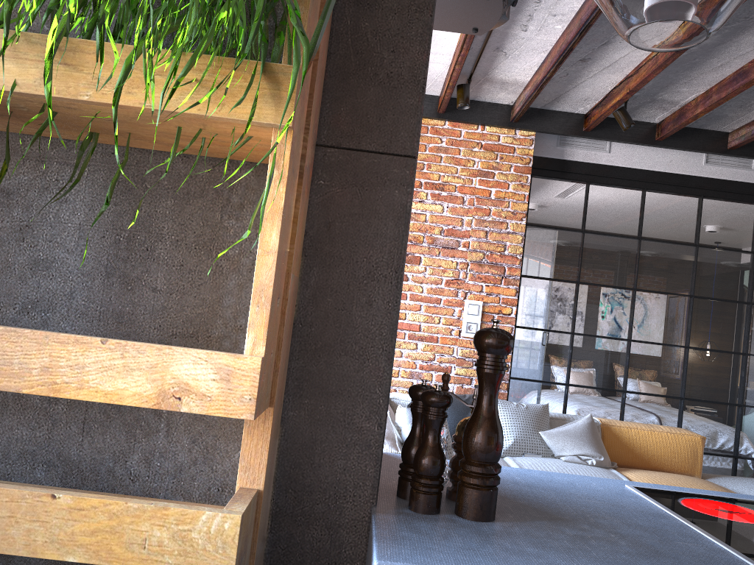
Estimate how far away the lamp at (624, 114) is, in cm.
418.9
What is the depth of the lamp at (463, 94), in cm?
416.2
